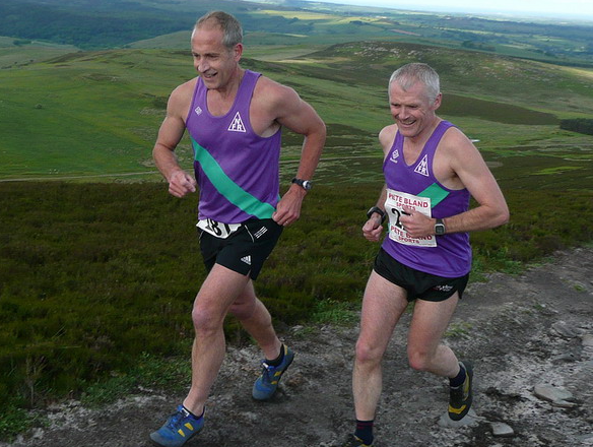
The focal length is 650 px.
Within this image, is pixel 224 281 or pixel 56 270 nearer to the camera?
pixel 224 281

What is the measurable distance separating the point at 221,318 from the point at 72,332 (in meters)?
2.53

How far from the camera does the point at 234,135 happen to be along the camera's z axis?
17.6 ft

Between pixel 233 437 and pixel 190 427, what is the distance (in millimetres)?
458

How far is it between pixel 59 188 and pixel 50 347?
62.0 ft

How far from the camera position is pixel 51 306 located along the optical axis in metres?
8.28

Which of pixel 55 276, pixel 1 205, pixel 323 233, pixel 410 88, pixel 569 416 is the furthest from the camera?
pixel 1 205

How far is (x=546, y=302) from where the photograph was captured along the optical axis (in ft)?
31.9

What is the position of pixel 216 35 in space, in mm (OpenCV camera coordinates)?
(-627, -1482, 5127)

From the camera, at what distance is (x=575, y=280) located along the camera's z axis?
11.1m

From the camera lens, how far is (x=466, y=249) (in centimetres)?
546

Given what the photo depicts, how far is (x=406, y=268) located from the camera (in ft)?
17.5

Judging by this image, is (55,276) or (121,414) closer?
(121,414)

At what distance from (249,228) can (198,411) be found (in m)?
1.57

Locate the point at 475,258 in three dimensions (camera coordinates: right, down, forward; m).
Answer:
(3.24, 0.63, 11.66)

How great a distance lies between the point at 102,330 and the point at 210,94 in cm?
323

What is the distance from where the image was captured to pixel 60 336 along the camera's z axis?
7.01 metres

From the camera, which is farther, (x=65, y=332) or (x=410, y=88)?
(x=65, y=332)

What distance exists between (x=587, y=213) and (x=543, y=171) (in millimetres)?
63980

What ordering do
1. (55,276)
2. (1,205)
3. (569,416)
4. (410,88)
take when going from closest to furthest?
(410,88) < (569,416) < (55,276) < (1,205)

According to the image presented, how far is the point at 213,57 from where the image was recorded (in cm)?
518

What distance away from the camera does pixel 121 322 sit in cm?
760

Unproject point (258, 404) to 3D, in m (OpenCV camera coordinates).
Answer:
(-0.35, 1.69, 6.04)
